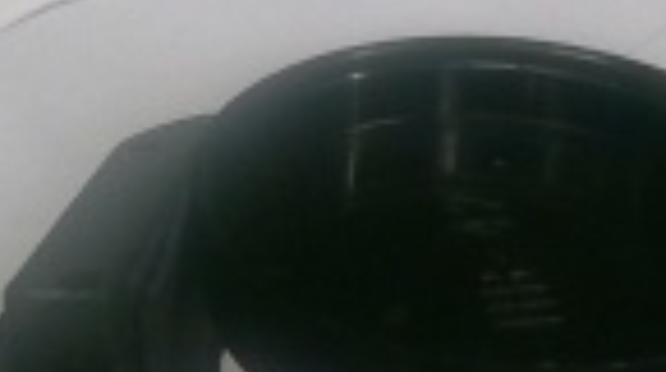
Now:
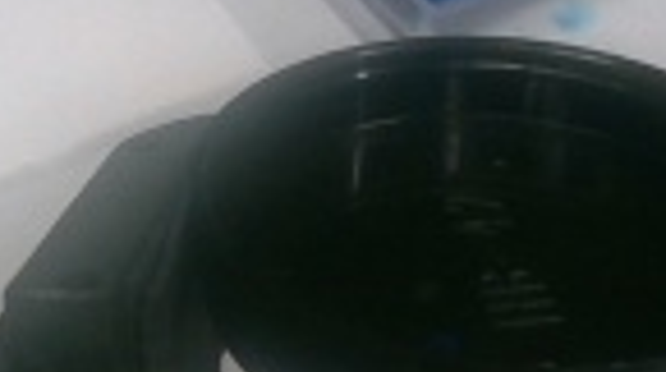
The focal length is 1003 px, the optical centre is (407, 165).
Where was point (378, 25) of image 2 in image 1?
out of view
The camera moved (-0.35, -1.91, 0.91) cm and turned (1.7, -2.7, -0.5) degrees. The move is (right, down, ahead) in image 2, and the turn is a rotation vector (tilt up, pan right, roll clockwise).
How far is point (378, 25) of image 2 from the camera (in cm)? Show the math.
Same point in image 1: out of view, so can't triangulate
Depth by eye ≈ 20.6 cm
